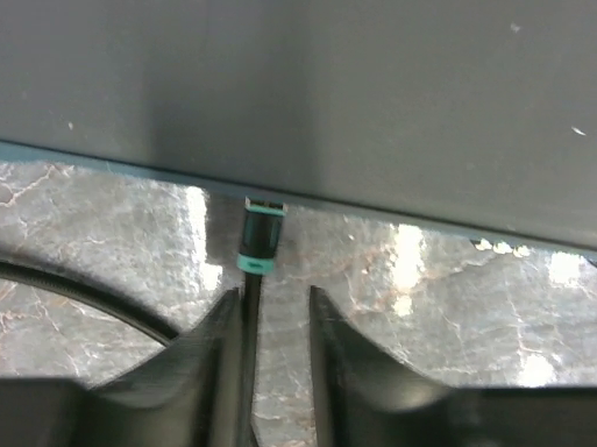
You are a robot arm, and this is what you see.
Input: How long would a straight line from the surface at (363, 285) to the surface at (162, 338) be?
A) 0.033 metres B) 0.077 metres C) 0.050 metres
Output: B
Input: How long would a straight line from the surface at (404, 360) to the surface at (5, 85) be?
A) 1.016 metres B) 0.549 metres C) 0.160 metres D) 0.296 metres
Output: C
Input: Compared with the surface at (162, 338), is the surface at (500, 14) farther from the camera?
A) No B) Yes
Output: A
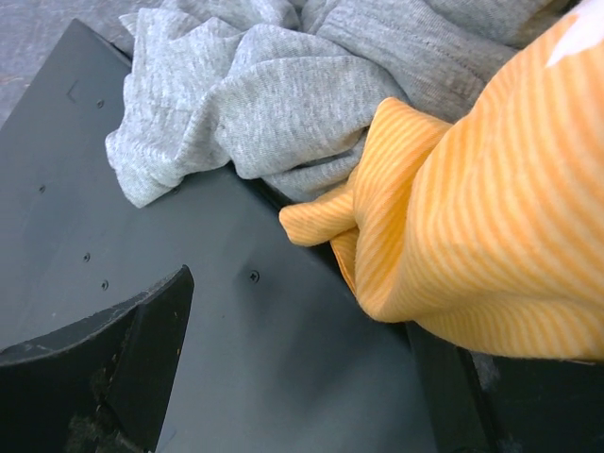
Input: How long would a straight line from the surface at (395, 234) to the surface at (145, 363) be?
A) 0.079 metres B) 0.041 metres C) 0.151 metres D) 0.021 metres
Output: A
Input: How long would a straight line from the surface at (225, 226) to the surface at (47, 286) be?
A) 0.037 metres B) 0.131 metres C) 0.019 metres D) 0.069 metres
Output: B
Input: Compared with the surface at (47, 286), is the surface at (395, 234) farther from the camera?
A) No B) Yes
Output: A
